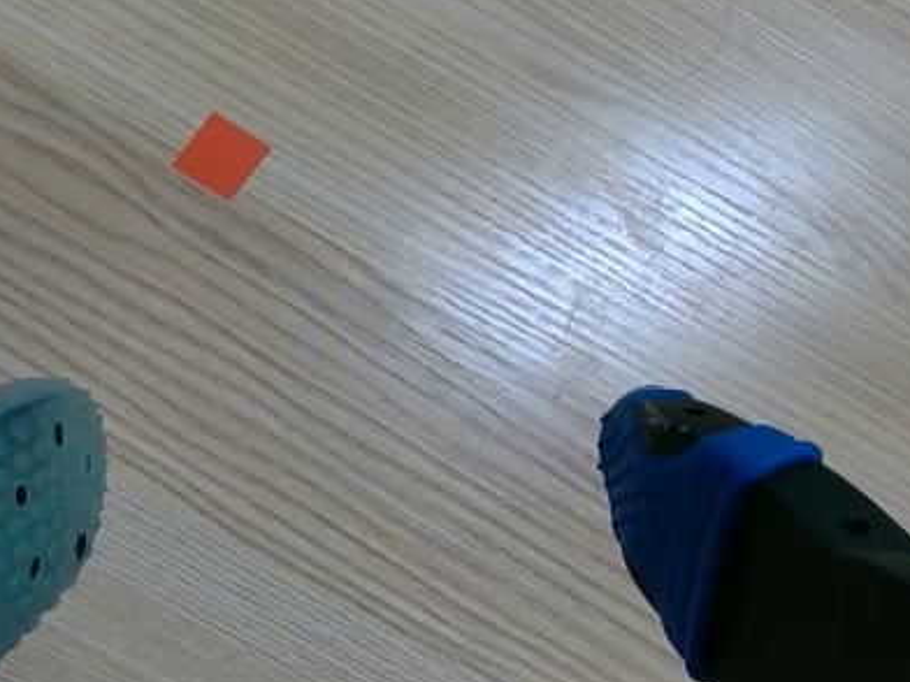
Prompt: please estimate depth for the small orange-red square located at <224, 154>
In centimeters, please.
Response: Approximately 25.6 centimeters.

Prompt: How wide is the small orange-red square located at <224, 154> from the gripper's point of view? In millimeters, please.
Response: It's about 19 millimeters across.

